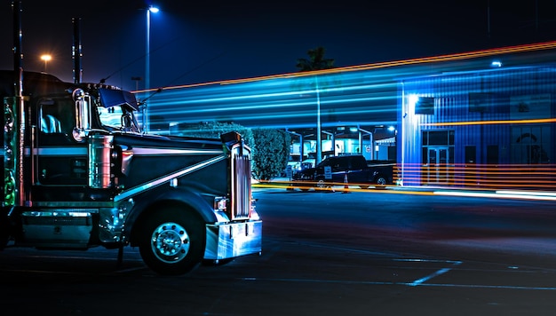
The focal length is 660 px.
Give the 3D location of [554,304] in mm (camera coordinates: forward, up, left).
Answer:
(7781, -1714, -3246)

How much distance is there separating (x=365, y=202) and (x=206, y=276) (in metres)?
16.4

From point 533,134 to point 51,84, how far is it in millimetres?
32583

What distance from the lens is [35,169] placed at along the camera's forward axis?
9.64 meters

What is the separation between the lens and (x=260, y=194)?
31047mm

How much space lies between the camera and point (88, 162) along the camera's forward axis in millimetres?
9359

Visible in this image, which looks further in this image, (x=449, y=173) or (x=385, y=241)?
(x=449, y=173)

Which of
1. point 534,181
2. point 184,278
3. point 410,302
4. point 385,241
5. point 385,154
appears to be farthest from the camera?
point 385,154

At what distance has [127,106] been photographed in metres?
10.4

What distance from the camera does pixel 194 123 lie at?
31281mm

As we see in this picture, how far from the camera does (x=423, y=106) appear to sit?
39312 mm

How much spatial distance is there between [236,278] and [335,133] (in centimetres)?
5746

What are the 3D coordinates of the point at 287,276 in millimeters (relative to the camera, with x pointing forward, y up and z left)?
(9531, -1704, -134)

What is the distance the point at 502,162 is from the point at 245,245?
31291mm

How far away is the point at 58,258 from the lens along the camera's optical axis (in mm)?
11227

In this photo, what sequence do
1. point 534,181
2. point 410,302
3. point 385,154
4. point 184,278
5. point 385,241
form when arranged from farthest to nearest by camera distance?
1. point 385,154
2. point 534,181
3. point 385,241
4. point 184,278
5. point 410,302

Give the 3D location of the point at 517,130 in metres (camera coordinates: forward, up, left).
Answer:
(37.50, 1.58, -13.53)

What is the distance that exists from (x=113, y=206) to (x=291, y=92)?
28976 mm

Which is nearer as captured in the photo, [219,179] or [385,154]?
[219,179]

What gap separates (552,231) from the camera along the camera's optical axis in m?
15.7

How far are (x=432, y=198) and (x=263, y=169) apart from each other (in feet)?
36.2

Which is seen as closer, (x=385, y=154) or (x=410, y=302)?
(x=410, y=302)

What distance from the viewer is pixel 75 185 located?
950 centimetres
